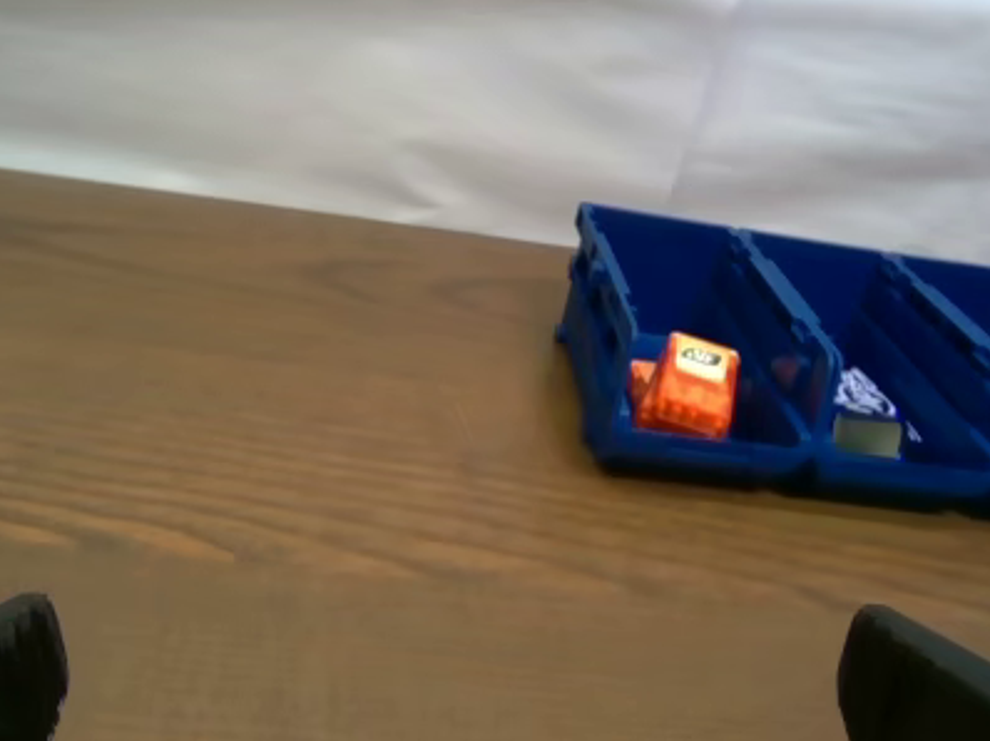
Give me the width of the orange candy @ (687, 404), please. I need it in cm. A rough figure will do. Number only.
Answer: 4
the depth at the orange candy @ (687, 404) (cm)? A rough figure will do. Number only.
Answer: 39
